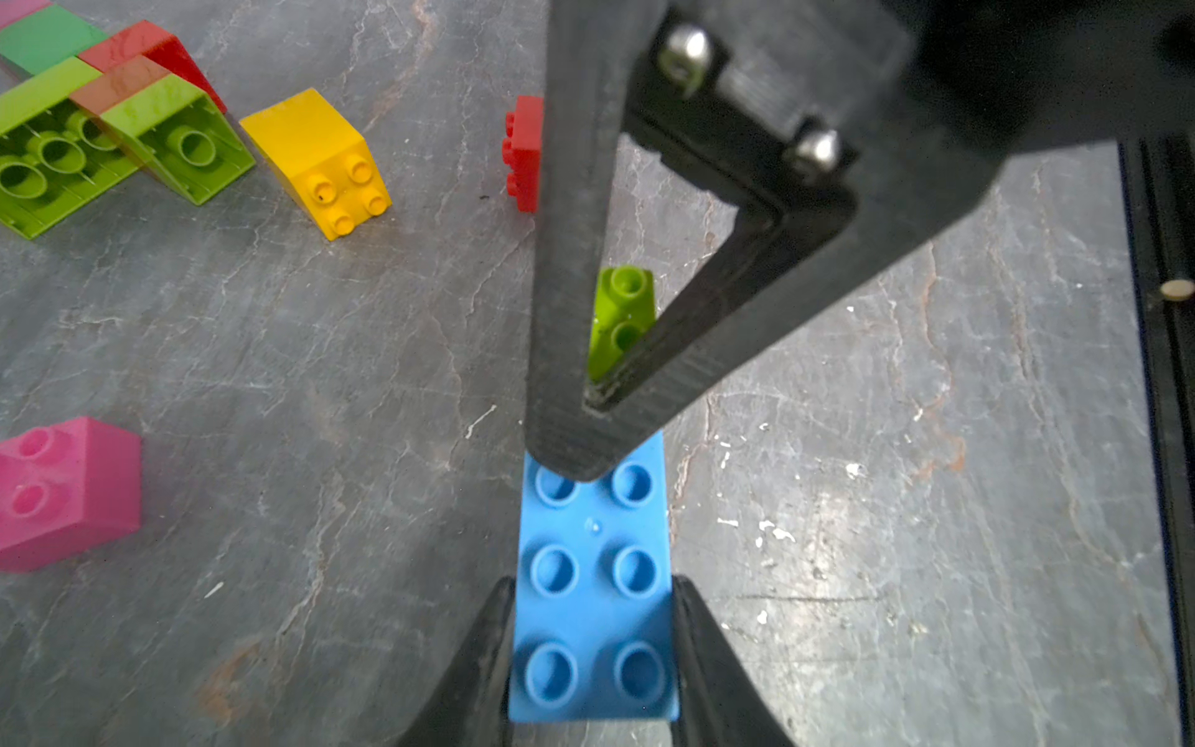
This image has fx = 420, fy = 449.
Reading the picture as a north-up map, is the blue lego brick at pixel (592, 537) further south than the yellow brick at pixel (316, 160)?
yes
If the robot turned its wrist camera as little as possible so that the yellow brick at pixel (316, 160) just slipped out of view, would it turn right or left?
right
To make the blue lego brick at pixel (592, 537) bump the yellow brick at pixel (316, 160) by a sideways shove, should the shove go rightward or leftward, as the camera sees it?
leftward
